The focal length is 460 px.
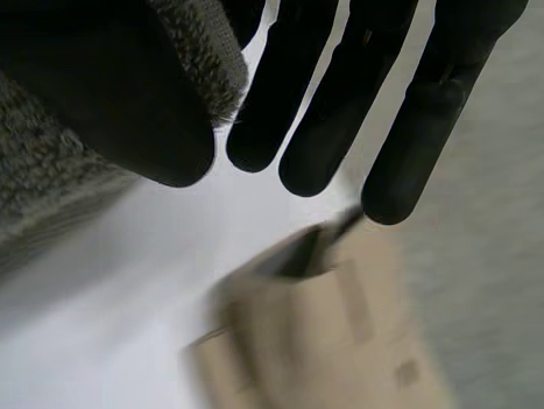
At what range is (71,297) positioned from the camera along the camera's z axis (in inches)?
7.69

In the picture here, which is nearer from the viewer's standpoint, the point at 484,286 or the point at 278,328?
the point at 278,328

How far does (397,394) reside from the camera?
27.0 cm

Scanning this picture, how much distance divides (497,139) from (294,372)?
46.7cm

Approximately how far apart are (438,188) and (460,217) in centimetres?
4.7

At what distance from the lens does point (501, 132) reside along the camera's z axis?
56.6 centimetres

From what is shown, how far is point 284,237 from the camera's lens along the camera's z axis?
404mm

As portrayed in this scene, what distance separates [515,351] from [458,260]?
0.472 feet

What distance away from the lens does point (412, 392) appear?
31.7 cm

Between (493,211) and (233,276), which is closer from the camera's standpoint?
(233,276)

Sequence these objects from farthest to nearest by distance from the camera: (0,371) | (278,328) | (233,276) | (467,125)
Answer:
(467,125)
(233,276)
(278,328)
(0,371)

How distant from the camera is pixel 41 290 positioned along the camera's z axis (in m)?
0.18

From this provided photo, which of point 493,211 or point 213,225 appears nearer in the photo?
point 213,225

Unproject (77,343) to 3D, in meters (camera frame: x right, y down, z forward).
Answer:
(-0.083, 0.059, 0.190)

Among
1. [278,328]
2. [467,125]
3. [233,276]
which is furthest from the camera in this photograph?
[467,125]

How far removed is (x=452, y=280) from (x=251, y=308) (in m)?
0.48

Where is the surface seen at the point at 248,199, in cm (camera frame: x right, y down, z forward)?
(-1.9, -0.4, 37.1)

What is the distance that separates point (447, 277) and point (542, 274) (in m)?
0.11

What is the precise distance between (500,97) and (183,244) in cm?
45.5

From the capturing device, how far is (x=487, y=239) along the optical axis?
60.2cm

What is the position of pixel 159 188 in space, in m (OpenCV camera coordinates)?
(-0.069, -0.010, 0.275)

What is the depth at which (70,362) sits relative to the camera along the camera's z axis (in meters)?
0.18

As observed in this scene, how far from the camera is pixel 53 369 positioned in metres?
0.18
